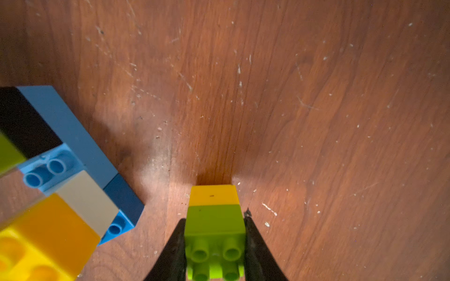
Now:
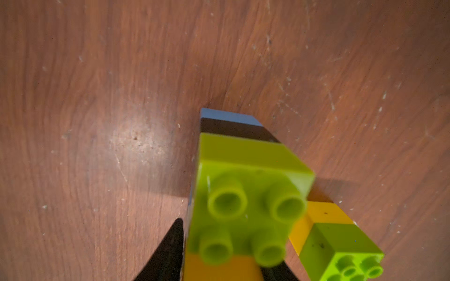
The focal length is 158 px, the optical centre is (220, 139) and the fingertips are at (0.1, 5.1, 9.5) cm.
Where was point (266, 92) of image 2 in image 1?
[116, 79]
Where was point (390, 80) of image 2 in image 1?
[238, 54]
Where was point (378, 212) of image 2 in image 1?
[286, 191]
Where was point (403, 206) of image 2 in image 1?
[311, 183]
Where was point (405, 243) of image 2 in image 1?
[333, 224]
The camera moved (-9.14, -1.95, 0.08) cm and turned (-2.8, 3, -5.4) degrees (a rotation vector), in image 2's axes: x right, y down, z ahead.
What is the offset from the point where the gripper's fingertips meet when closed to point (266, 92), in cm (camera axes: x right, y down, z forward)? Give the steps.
Same point in image 1: (116, 79)
Lens distortion: small
With the camera's turn undone = (116, 79) rotated by (2.8, -3, 5.4) degrees = (108, 57)
Shift in x = 108 - 266 = -158 px
Pixels from centre = 108 - 220 = -112 px
Depth = (focal length * move right - pixels from centre * move ahead) / shift = (158 * (-9.14) - (-112) * 0.08) / (-158) = (-1444.12 - (-8.96)) / (-158) = -1435.16 / (-158) = 9.1 cm
Right of the camera ≈ 2.7 cm
Down from the camera ≈ -2.5 cm
Offset = (right, down, depth) - fingertips = (2.7, -2.5, 9.1) - (0.1, 5.1, 9.5) = (2.6, -7.6, -0.4) cm
Between the fingers? no
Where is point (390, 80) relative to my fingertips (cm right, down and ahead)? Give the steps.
Same point in image 1: (238, 54)
Lens distortion: small
With the camera's turn undone = (238, 54) rotated by (2.8, -3, 5.4) degrees = (238, 46)
Shift in x = 238 - 390 = -152 px
Pixels from centre = 238 - 220 = 18 px
Depth = (focal length * move right - pixels from centre * move ahead) / shift = (158 * (-9.14) - 18 * 0.08) / (-152) = (-1444.12 - 1.44) / (-152) = -1445.56 / (-152) = 9.5 cm
Right of the camera ≈ 10.3 cm
Down from the camera ≈ -3.3 cm
Offset = (right, down, depth) - fingertips = (10.3, -3.3, 9.5) - (0.1, 5.1, 9.5) = (10.2, -8.4, 0.0) cm
Between the fingers? no
